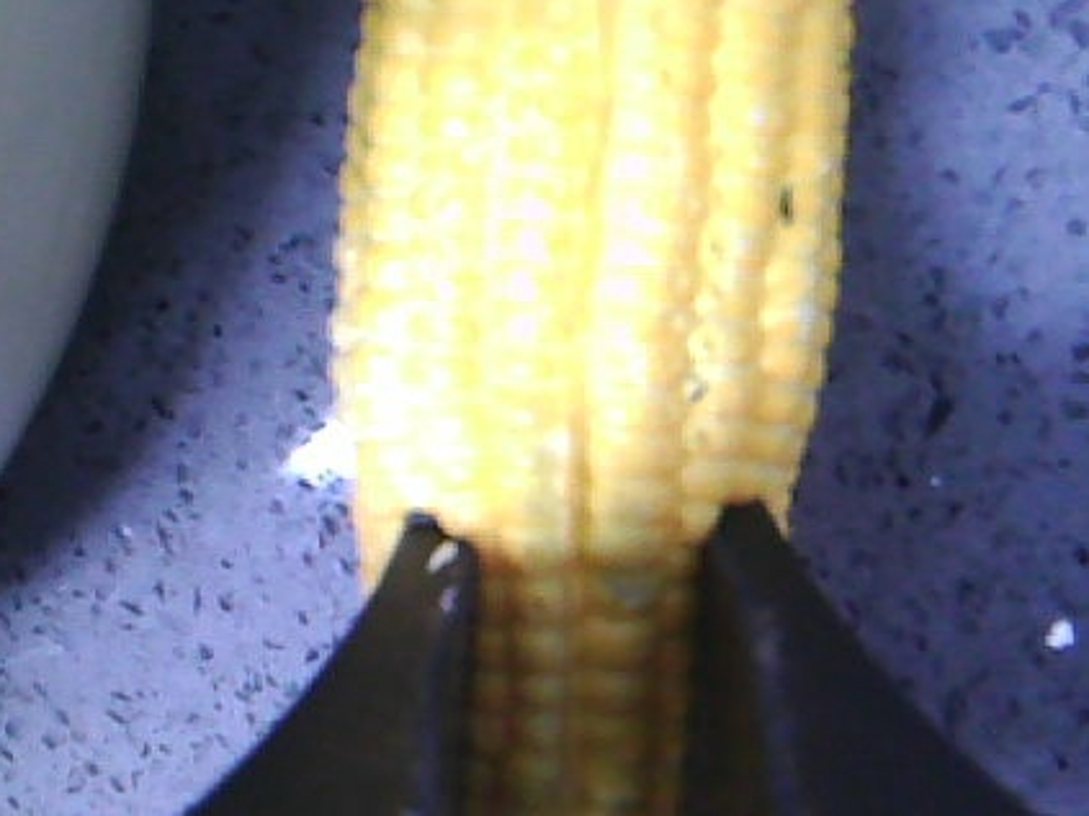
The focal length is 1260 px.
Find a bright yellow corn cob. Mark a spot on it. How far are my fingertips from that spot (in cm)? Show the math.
Where the fingertips would meet: pixel (560, 595), depth: about 11.7 cm
Bright yellow corn cob: pixel (590, 178), depth: about 10.2 cm
Forward = object depth - fingertip depth = 10.2 - 11.7 = -1.5 cm
Right of the fingertips: about 0.2 cm
Down from the fingertips: about -3.8 cm
Straight-line distance = sqrt(forward^2 + right^2 + down^2) = sqrt((-1.5)^2 + 0.2^2 + (-3.8)^2) = 4.1 cm
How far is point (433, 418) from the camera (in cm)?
10.5
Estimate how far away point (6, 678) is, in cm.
17.2
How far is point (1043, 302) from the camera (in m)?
0.142
